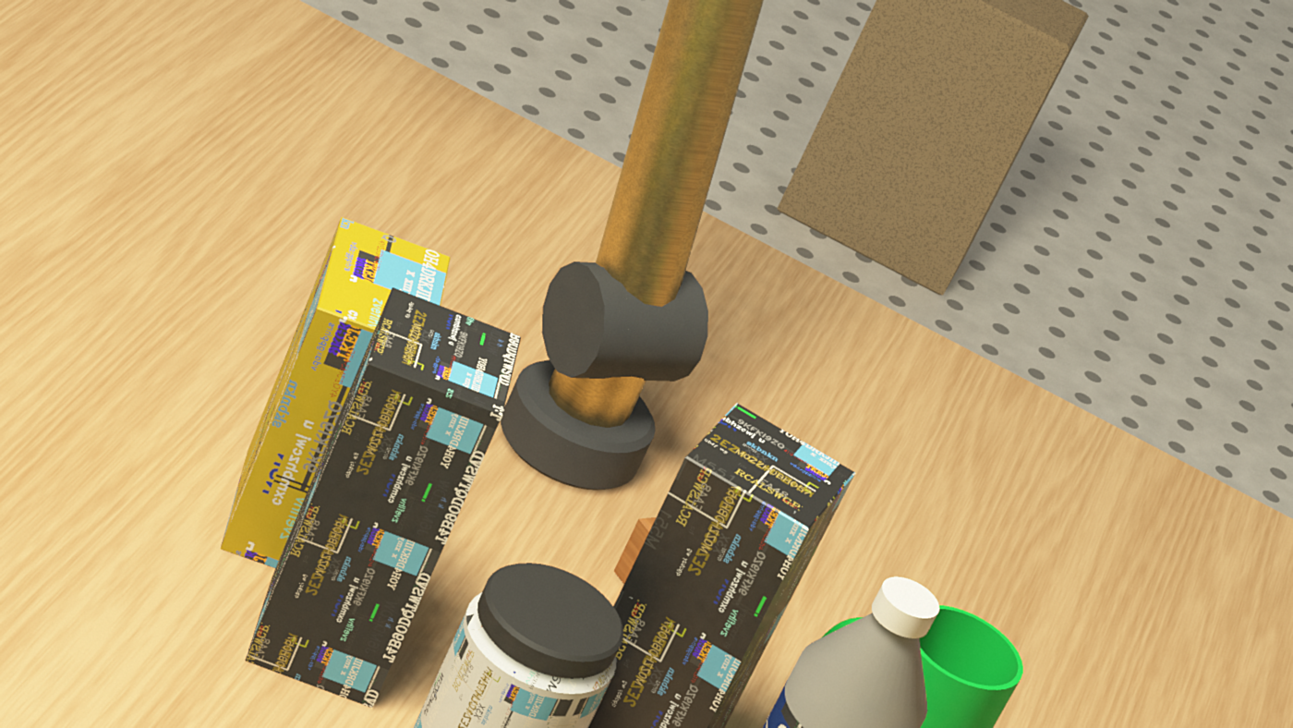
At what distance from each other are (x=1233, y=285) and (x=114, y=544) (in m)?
2.460

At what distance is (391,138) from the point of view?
225.8 centimetres

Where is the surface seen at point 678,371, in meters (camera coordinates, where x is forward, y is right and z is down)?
(1.992, 0.018, 0.004)

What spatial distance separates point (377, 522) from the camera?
1.710m

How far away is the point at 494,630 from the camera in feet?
5.536

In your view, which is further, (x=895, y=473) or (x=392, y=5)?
(x=392, y=5)

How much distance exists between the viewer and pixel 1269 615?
2.188 m

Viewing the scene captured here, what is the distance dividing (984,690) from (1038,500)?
0.414 m

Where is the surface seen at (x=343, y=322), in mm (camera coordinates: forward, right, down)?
(1753, -153, -21)

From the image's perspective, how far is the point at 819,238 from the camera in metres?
3.758

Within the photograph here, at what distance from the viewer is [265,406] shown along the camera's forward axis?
1.890 m

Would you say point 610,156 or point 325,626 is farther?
point 610,156

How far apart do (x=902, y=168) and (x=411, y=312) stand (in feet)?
6.673

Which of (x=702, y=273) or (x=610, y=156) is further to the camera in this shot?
(x=610, y=156)

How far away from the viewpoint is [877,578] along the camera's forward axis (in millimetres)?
2049

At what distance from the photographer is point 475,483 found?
1970 millimetres

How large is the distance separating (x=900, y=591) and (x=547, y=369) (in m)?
0.403
